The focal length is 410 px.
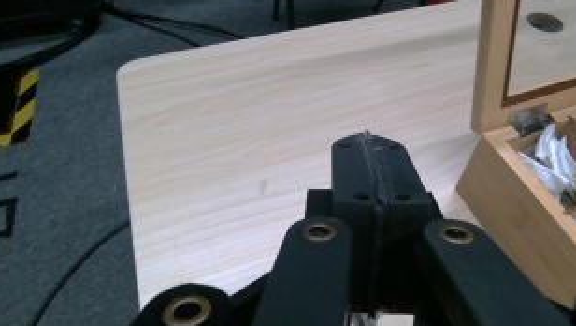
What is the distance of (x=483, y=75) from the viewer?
0.922 ft

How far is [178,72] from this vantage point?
47.3 centimetres

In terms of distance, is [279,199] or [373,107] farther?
[373,107]

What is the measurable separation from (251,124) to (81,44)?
1.466m

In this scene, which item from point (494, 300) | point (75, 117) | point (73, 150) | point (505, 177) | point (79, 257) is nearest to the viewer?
point (494, 300)

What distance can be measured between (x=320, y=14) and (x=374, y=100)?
126.9cm

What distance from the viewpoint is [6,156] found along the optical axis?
1.272 metres

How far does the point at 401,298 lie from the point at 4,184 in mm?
1382

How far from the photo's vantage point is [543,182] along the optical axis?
0.897ft

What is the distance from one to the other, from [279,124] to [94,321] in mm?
786

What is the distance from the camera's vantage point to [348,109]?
0.428 metres

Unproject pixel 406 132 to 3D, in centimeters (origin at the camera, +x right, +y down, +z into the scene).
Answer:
(12.2, -3.2, 40.4)

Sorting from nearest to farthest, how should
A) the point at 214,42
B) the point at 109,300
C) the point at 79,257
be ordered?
the point at 109,300
the point at 79,257
the point at 214,42

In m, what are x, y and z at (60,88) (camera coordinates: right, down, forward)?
(-0.765, -0.253, 1.453)

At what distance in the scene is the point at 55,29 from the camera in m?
1.623

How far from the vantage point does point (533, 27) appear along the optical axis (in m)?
0.278

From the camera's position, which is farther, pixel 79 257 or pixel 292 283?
pixel 79 257

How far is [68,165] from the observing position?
4.072ft

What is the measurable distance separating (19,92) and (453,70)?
147.5cm

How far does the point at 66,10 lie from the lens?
5.172 ft

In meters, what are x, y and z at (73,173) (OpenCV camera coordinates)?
(-0.603, 0.028, 1.221)

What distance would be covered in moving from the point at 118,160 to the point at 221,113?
916mm

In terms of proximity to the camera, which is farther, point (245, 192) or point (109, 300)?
point (109, 300)
